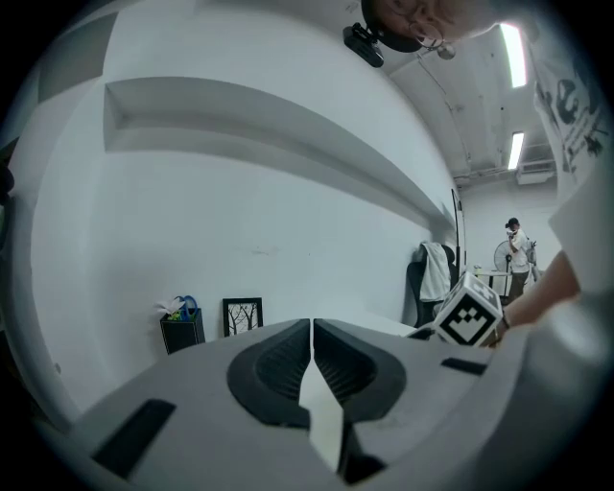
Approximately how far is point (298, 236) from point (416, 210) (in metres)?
1.23

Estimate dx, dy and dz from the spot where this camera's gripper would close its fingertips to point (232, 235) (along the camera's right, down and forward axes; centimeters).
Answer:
(-23.0, -8.1, 28.8)

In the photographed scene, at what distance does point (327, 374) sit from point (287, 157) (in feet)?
1.97

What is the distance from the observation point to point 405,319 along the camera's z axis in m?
0.94

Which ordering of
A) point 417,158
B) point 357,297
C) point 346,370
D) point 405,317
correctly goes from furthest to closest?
point 405,317
point 417,158
point 357,297
point 346,370

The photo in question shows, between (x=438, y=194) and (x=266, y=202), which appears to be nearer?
(x=266, y=202)

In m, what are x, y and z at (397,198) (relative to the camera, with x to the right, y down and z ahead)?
(0.648, -0.339, 0.925)

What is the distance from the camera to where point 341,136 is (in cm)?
47.3

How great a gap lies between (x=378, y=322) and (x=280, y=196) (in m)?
0.66

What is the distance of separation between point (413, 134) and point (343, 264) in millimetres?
1137

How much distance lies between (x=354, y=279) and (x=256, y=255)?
0.45m

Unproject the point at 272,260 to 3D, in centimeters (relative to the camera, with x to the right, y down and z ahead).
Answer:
(-11.3, 5.1, 45.6)

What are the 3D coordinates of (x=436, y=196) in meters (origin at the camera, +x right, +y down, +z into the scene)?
(1.178, -0.445, 1.029)

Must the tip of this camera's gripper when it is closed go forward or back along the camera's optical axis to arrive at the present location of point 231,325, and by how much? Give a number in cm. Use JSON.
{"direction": "forward", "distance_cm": 23.5}

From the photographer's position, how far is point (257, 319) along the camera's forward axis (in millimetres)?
381

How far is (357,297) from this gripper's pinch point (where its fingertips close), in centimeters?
61.7

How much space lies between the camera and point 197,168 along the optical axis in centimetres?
34.4

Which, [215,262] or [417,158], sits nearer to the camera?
[215,262]

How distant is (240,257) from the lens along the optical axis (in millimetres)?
406

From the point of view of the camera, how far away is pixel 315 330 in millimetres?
97

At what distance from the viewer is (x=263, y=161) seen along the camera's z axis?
1.486ft

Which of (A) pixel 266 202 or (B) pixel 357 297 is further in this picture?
(B) pixel 357 297

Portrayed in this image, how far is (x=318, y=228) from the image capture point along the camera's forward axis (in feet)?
1.82

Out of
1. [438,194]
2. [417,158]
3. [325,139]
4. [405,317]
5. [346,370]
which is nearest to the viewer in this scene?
[346,370]

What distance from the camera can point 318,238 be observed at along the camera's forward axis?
0.55 m

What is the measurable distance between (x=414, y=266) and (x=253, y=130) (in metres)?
1.25

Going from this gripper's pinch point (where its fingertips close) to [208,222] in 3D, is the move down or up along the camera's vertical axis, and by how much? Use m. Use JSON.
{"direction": "up", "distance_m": 0.115}
